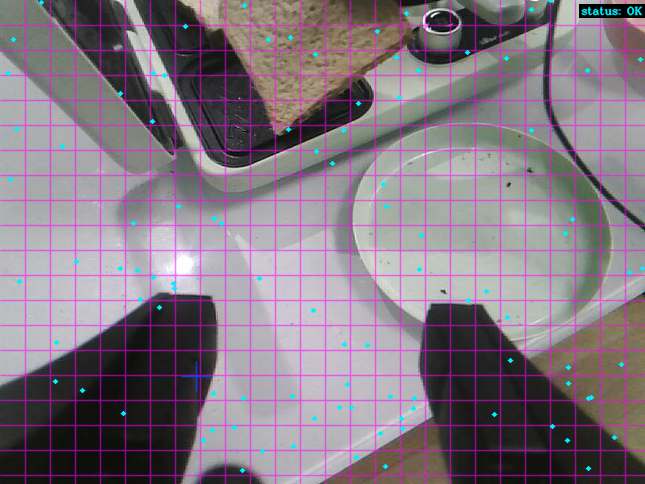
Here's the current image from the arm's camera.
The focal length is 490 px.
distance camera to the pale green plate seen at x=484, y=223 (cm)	38.1
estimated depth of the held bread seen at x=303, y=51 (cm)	32.0
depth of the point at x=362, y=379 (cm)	33.3
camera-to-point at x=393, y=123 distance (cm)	39.7
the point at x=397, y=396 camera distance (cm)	32.6
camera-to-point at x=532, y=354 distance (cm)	33.3
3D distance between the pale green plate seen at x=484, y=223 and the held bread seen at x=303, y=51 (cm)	18.6
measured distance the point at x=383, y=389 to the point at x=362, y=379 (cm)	1.5
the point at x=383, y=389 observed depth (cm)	32.8
